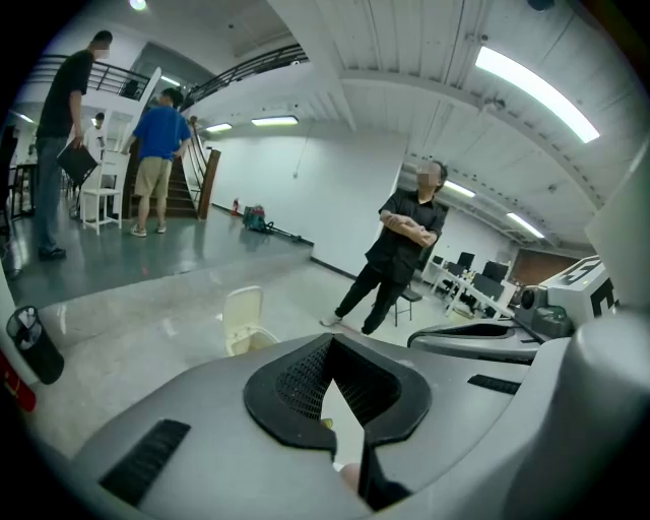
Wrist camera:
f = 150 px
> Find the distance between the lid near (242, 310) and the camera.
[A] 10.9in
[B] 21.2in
B
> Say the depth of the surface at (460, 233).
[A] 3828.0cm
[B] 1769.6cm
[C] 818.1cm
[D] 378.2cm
D
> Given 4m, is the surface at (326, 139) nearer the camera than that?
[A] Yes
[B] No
A
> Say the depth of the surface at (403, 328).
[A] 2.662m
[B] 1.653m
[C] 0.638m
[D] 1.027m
B
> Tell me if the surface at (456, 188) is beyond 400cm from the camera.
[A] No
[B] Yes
A
